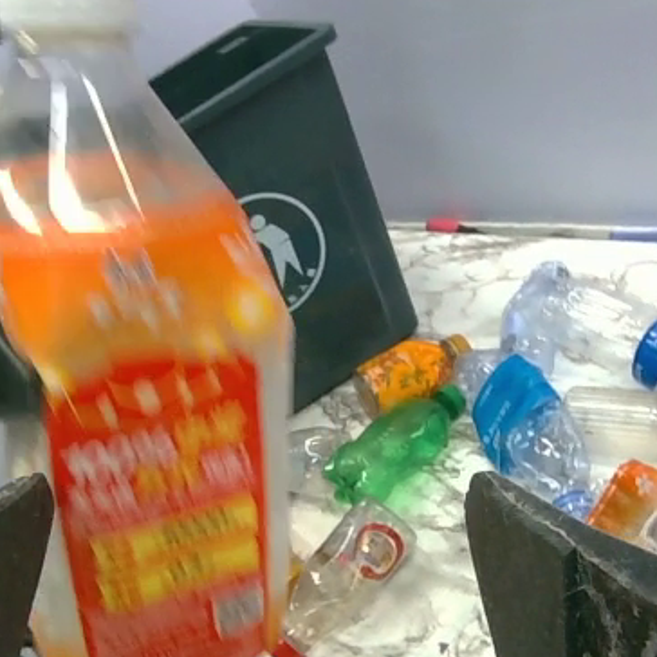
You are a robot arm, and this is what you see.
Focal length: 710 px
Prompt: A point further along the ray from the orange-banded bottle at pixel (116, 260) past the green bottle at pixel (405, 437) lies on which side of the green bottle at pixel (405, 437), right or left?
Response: right

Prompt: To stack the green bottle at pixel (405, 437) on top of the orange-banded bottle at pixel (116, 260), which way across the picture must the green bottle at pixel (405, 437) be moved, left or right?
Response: left

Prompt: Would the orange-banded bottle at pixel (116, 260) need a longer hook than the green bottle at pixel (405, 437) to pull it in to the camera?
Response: no

